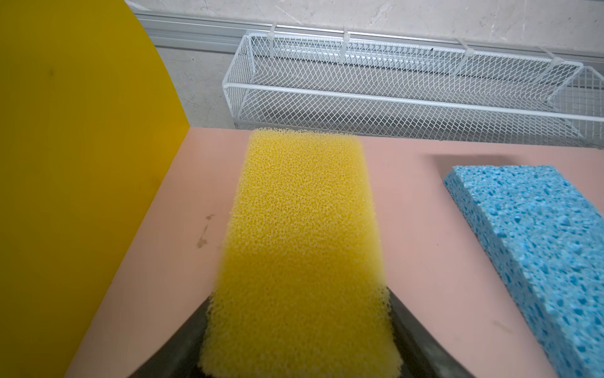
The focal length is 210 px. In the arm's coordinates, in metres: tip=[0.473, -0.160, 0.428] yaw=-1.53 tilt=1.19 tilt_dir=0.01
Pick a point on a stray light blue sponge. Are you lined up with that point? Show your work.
Stray light blue sponge: pixel (538, 226)
Spot straight below the gripper: (298, 306)
Error right in the image ≈ 0.132 m
Error up in the image ≈ 0.034 m
Image right, in the arm's axes = (cos(yaw), sin(yaw)) = (cos(-1.53), sin(-1.53)) = (0.041, -0.999)
Image up, in the arm's axes = (-sin(yaw), cos(yaw)) = (0.999, 0.041)
Move = error right · image right + error up · image up = 0.132 · (0.041, -0.999) + 0.034 · (0.999, 0.041) = (0.039, -0.130) m
Goal = tip + move = (0.473, -0.160) + (0.039, -0.130) = (0.512, -0.290) m
Length of the move = √(0.039² + (-0.130)²) = 0.136 m
Lined up (within 0.02 m)? 0.136 ≥ 0.02, so no
